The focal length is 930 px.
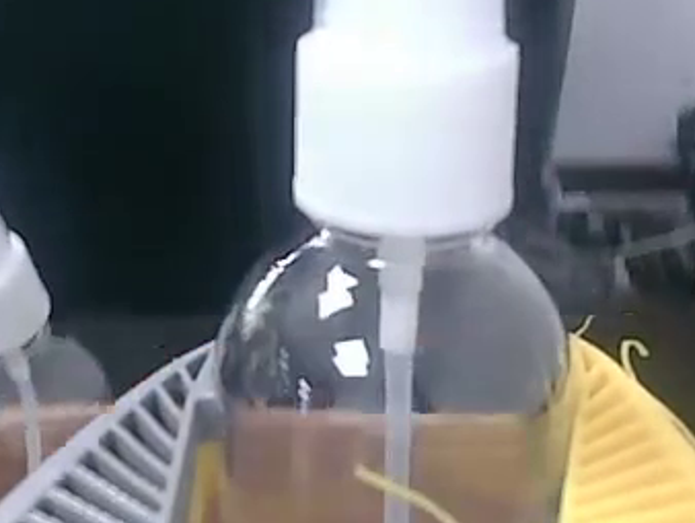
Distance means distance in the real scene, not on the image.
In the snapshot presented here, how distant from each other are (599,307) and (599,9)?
1.540 m

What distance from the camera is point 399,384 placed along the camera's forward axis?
100 millimetres

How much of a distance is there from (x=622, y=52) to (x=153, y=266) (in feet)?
4.657

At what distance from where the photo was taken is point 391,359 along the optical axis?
10.0 centimetres

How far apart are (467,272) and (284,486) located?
0.102ft

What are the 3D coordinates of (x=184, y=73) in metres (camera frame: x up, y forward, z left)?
(0.108, 0.538, 0.094)

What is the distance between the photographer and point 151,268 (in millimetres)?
622

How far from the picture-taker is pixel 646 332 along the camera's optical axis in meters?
0.377

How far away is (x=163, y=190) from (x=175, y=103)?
2.42 inches

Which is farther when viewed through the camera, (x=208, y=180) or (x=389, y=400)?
(x=208, y=180)

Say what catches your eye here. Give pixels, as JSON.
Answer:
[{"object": "clear bottle", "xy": [356, 342]}]

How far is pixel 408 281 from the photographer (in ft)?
0.332

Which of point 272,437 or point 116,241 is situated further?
point 116,241

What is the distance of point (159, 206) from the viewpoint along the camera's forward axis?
0.593 meters

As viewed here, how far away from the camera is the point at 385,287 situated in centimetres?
10.1

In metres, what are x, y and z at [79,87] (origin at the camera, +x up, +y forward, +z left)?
(0.103, 0.554, 0.158)

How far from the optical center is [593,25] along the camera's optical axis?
1807mm
